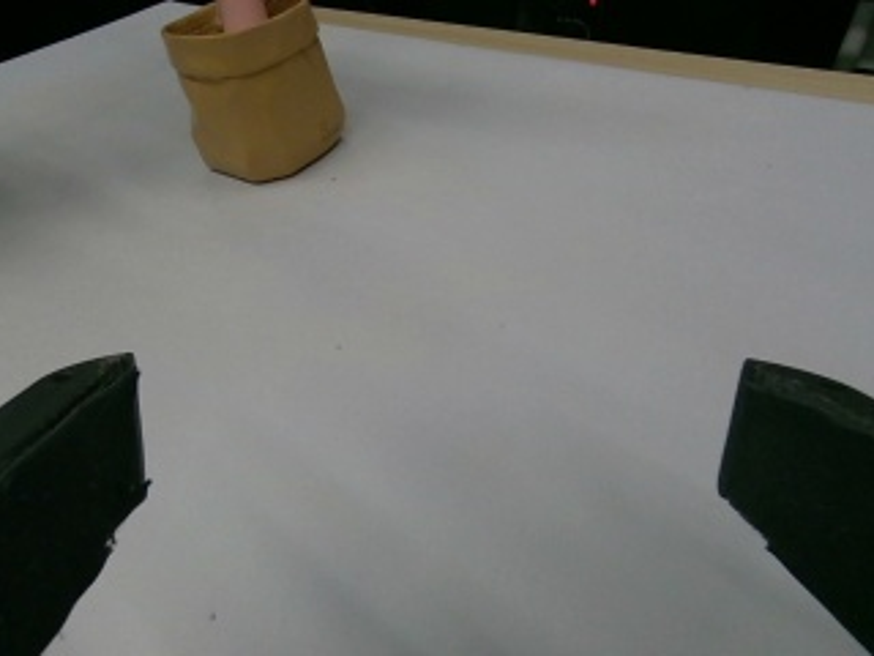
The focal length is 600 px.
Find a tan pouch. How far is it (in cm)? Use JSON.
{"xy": [258, 80], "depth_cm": 28.5}
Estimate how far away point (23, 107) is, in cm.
47.2
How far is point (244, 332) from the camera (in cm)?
23.2
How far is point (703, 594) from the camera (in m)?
0.138
